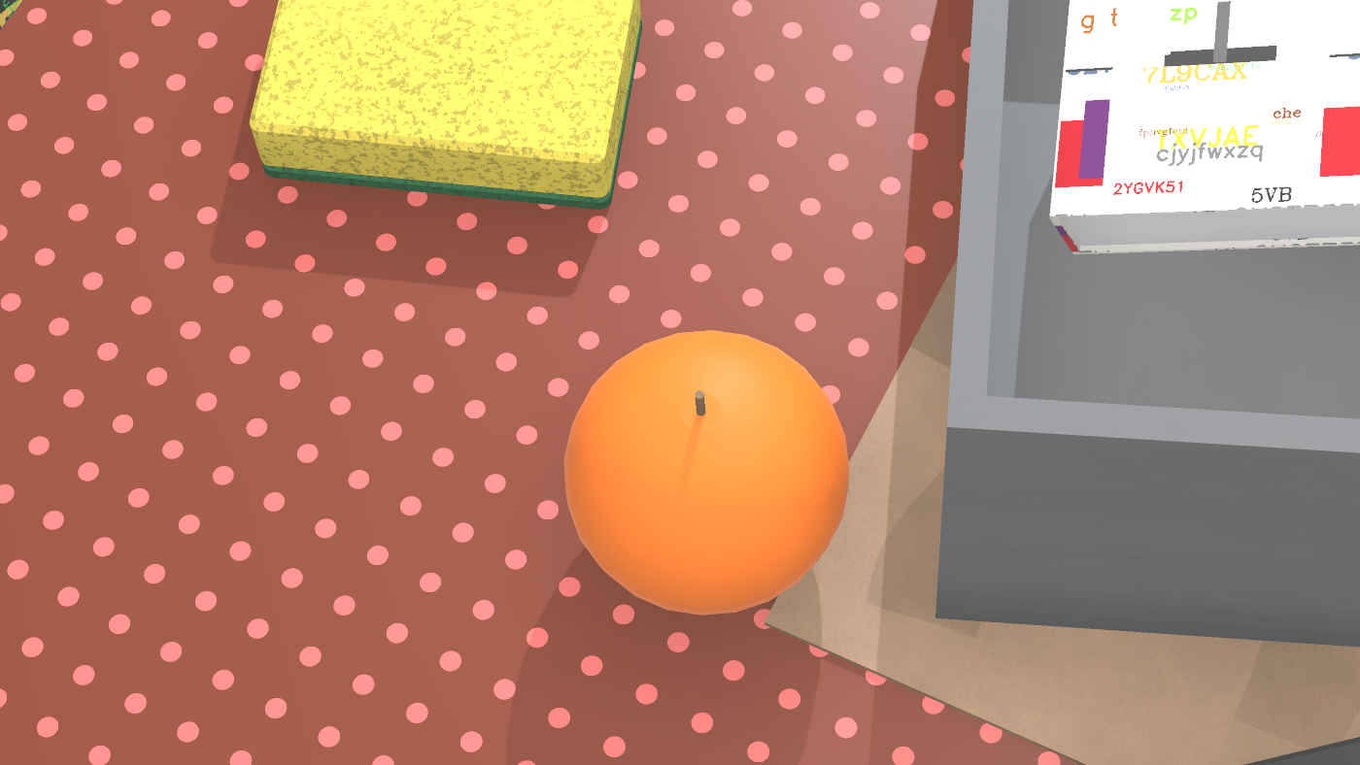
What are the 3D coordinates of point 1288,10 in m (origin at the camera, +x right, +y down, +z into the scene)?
(0.159, -0.098, 0.815)

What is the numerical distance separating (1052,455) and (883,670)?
11.6 cm

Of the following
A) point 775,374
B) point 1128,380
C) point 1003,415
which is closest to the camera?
point 1003,415

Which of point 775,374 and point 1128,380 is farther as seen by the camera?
point 1128,380

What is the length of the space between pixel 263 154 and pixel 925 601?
0.247 meters

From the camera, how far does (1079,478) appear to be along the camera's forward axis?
79.6 centimetres

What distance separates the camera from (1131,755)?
0.862 meters

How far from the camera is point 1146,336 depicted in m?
0.919

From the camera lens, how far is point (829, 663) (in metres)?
0.881

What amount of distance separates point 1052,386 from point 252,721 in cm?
25.1

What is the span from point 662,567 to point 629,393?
48 mm

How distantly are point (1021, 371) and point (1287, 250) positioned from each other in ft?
0.295

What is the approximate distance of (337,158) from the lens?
949 millimetres

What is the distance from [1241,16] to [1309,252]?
0.131 m

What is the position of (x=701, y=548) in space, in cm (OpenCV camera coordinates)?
(0.6, 4.4, 83.4)

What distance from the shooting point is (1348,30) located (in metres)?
0.806

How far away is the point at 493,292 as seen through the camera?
94.3cm

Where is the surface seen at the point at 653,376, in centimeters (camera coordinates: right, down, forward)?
(-0.7, -0.2, 84.5)

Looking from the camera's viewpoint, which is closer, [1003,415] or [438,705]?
[1003,415]

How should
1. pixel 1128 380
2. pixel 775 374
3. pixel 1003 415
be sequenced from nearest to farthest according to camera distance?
pixel 1003 415 < pixel 775 374 < pixel 1128 380

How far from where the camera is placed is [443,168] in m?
0.945

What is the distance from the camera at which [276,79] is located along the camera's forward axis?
94.7cm
